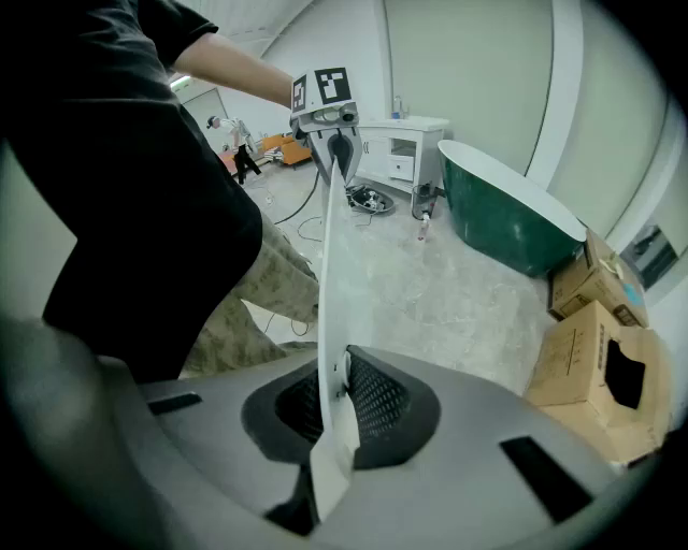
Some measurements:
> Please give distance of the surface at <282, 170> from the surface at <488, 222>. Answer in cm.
About 357.0 cm apart.
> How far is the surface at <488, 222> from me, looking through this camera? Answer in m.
The depth is 0.962 m.
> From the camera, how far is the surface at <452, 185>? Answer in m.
Close to 1.019 m.
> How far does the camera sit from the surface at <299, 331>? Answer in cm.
Depth: 107.9 cm.
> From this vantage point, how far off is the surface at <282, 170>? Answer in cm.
Roughly 300.0 cm.
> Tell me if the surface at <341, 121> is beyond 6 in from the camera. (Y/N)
Y
